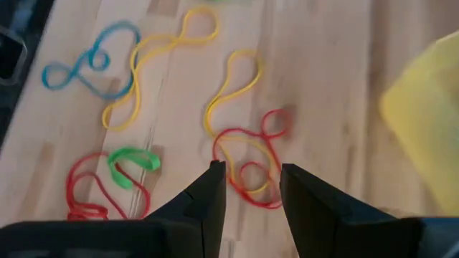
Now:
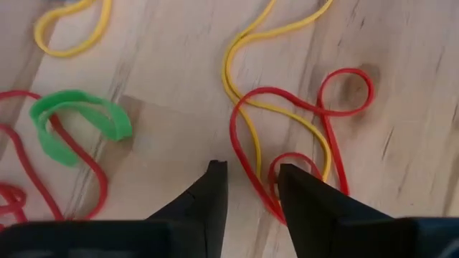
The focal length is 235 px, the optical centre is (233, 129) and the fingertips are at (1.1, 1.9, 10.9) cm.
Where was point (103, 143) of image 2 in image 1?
[144, 174]
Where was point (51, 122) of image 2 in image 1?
[116, 167]
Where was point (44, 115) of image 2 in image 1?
[112, 163]
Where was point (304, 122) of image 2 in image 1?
[255, 144]
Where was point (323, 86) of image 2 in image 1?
[263, 121]
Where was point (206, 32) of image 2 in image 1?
[192, 102]
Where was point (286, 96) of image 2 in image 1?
[243, 131]
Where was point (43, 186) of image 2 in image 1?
[115, 203]
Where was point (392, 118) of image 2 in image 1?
[307, 133]
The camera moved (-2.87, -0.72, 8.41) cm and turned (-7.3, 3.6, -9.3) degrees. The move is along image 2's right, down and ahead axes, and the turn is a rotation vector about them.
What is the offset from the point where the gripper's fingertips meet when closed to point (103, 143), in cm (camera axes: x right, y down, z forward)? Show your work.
Same point in image 1: (144, 174)
Lens distortion: small
Corrected for the turn = (144, 174) rotated by (7.3, -3.6, 9.3) degrees = (124, 128)
Shift in x = 124 - 103 = 21 px
Pixels from centre = 124 - 233 = -109 px
Depth = (focal length * move right - pixels from centre * move ahead) / shift = (235 * (-2.87) - (-109) * 8.41) / 21 = (-674.45 - (-916.69)) / 21 = 242.24 / 21 = 11.5 cm
Right of the camera = (x - centre x) * depth / focal length = (103 - 233) * 11.5 / 235 = -6.4 cm
Down from the camera = (y - centre y) * depth / focal length = (143 - 129) * 11.5 / 235 = 0.7 cm
Offset = (right, down, depth) - fingertips = (-6.4, 0.7, 11.5) - (1.1, 1.9, 10.9) = (-7.5, -1.2, 0.6) cm
Is that point where the fingertips would close? no
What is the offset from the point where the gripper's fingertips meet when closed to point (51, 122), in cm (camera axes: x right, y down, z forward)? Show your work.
Same point in image 1: (116, 167)
Lens distortion: small
Corrected for the turn = (116, 167) rotated by (7.3, -3.6, 9.3) degrees = (96, 117)
Shift in x = 96 - 51 = 45 px
Pixels from centre = 96 - 233 = -137 px
Depth = (focal length * move right - pixels from centre * move ahead) / shift = (235 * (-2.87) - (-137) * 8.41) / 45 = (-674.45 - (-1152.17)) / 45 = 477.72 / 45 = 10.6 cm
Right of the camera = (x - centre x) * depth / focal length = (51 - 233) * 10.6 / 235 = -8.2 cm
Down from the camera = (y - centre y) * depth / focal length = (122 - 129) * 10.6 / 235 = -0.3 cm
Offset = (right, down, depth) - fingertips = (-8.2, -0.3, 10.6) - (1.1, 1.9, 10.9) = (-9.3, -2.2, -0.3) cm
Is that point where the fingertips would close? no
